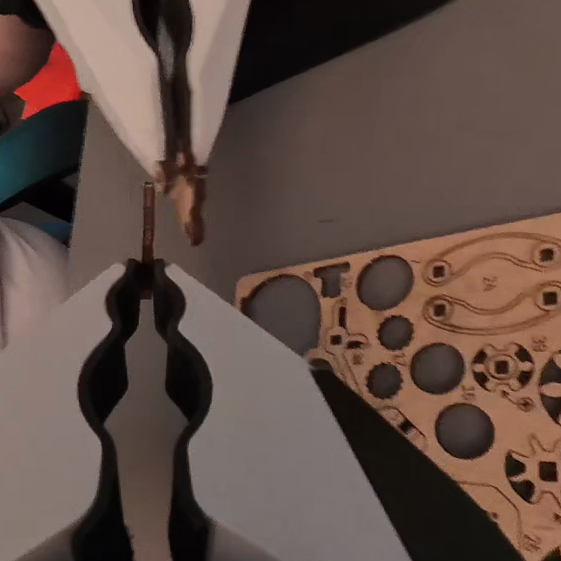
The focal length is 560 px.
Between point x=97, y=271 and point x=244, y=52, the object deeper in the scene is point x=97, y=271.
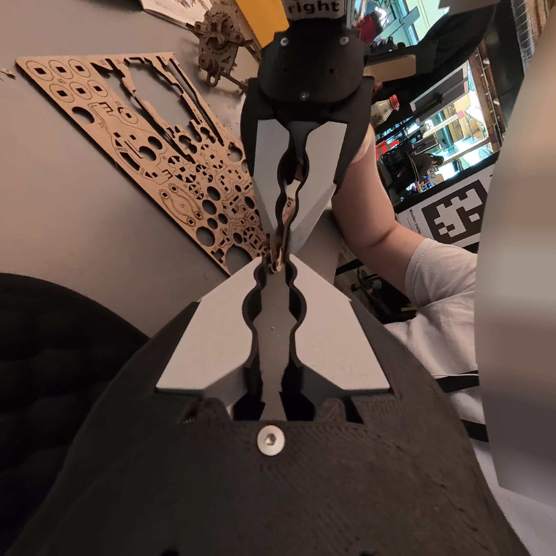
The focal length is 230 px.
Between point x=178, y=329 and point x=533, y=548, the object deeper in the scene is point x=533, y=548.
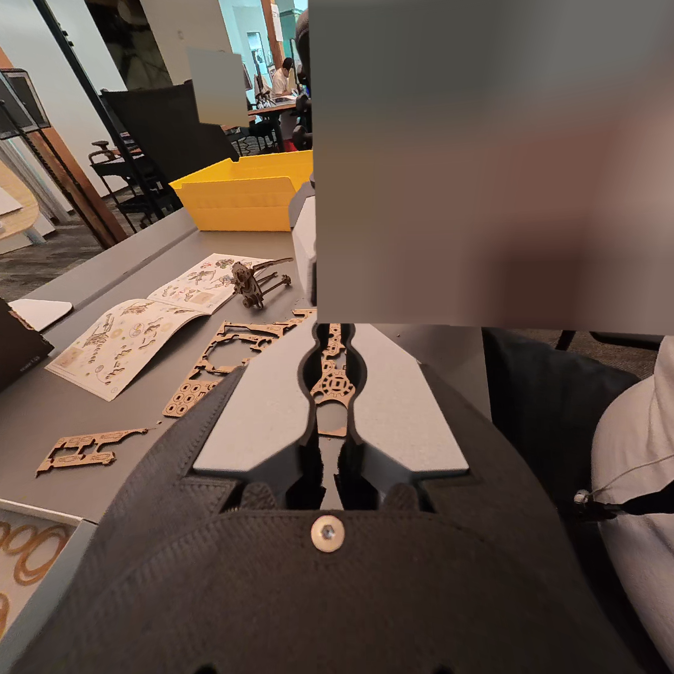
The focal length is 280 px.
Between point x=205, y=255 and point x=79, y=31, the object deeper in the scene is point x=79, y=31.
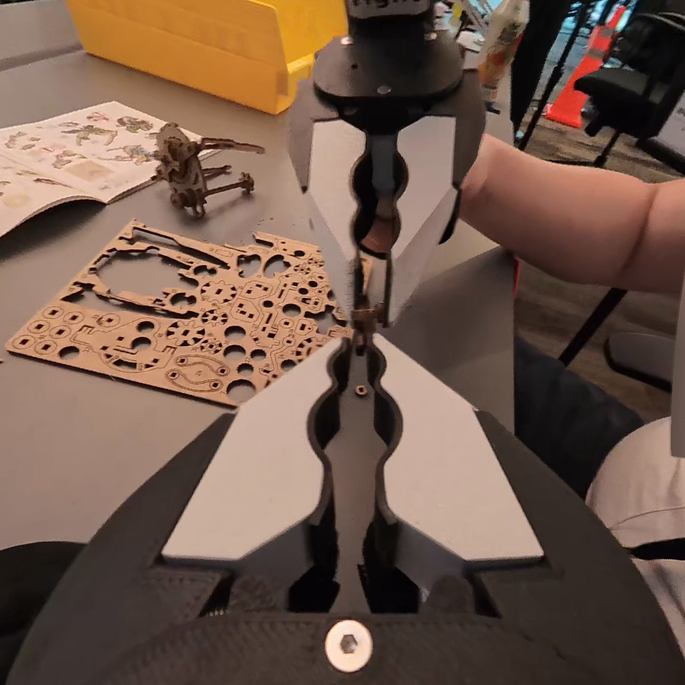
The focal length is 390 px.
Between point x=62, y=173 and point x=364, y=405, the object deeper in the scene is point x=62, y=173.
